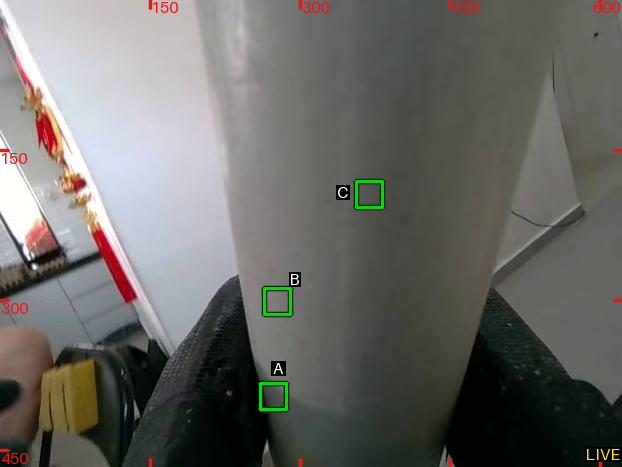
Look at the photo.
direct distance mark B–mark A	18 mm
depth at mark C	52 mm
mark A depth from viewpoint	62 mm
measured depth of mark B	55 mm
